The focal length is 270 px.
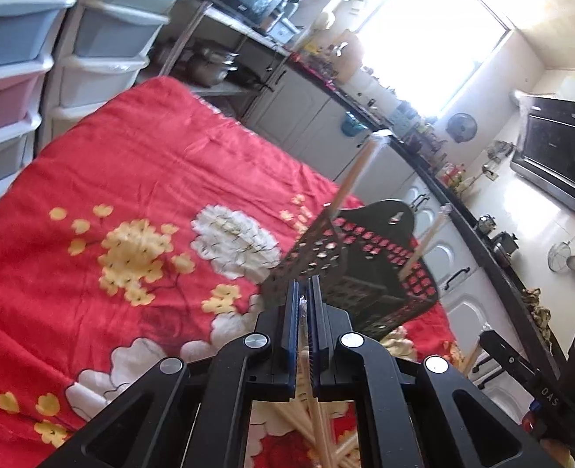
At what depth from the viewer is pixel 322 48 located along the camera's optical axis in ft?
6.246

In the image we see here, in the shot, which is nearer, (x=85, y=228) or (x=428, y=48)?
(x=85, y=228)

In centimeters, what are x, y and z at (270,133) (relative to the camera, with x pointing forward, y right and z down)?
(195.5, -13.2, -76.1)

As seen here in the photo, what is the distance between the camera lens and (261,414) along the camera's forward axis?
7.34 inches

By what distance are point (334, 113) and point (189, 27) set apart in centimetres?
131.9

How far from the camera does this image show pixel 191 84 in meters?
1.039

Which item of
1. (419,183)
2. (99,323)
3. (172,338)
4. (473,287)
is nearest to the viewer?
(99,323)

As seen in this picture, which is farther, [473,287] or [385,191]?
[385,191]

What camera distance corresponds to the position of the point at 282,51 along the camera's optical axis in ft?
4.882

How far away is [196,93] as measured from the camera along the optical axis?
104.4 centimetres

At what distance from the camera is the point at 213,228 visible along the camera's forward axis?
0.992 feet

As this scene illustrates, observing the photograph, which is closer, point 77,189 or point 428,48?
point 77,189

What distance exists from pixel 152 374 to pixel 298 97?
199.1cm

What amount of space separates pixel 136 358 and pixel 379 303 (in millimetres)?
226

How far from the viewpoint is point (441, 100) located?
79.89 inches

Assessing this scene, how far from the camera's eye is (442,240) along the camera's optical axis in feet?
3.591

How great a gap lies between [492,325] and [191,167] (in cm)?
86.0

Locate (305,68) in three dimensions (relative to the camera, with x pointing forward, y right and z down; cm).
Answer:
(165.7, 11.9, -116.4)

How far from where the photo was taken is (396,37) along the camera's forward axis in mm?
1872

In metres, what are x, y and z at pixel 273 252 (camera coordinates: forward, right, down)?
(0.336, -0.018, 0.023)

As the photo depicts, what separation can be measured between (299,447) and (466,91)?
2.815m

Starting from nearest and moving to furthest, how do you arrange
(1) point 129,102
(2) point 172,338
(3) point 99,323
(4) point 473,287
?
1. (3) point 99,323
2. (2) point 172,338
3. (1) point 129,102
4. (4) point 473,287

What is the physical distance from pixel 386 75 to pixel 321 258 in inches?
98.46
